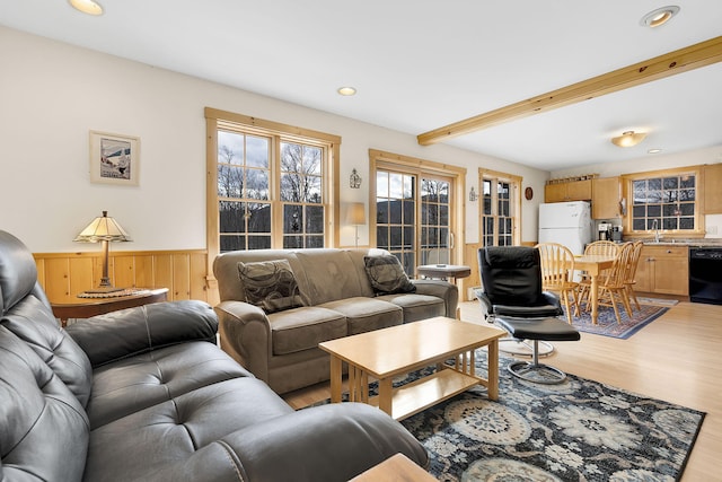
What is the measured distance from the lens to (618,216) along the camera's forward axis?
6.39 metres

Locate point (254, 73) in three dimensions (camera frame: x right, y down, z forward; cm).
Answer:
(-94, -147, 300)

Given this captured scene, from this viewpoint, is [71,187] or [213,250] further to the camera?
[213,250]

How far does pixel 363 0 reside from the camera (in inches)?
81.8

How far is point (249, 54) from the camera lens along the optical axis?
268 cm

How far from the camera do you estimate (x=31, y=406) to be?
28.7 inches

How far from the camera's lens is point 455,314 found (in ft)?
10.7

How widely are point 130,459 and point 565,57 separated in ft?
11.4

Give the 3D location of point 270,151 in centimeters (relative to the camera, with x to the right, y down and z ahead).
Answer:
(-97, -95, 362)

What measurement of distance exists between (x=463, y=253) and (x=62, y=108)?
5056 mm

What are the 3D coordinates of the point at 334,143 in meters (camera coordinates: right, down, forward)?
(-0.31, -1.14, 4.00)

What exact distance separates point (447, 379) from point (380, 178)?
9.93ft

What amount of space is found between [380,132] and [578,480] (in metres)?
3.91

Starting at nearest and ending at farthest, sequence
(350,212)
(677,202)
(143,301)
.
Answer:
(143,301) → (350,212) → (677,202)

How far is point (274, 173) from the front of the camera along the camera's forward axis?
3629 millimetres

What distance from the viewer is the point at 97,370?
4.78 ft

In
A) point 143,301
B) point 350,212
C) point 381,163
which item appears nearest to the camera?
point 143,301

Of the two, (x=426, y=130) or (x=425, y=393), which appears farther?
(x=426, y=130)

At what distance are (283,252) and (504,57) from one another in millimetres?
2438

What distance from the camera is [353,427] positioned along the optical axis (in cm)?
74

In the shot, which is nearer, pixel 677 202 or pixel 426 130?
pixel 426 130

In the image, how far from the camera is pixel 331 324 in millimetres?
2395

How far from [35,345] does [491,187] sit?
6.25 meters
